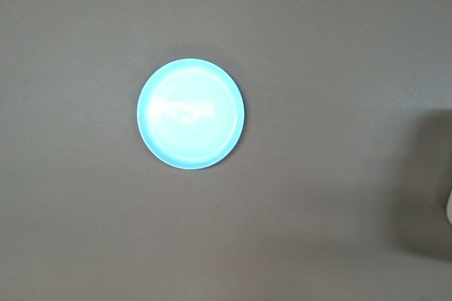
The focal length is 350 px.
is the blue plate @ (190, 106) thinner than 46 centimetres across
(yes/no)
yes
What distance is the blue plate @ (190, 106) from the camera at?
approximately 60.4 centimetres
